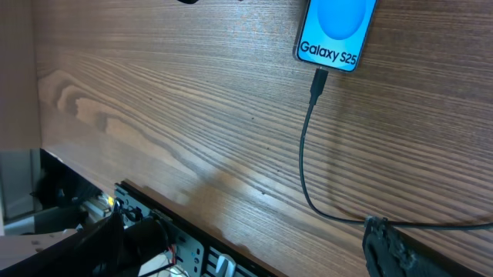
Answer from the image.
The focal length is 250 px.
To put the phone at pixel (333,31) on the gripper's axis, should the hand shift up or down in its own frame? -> up
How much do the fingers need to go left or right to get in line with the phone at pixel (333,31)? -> 86 millimeters right
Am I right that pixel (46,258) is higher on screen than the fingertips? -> no
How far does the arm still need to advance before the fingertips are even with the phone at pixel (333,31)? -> 193 millimeters
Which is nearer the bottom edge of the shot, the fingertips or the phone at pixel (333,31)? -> the fingertips
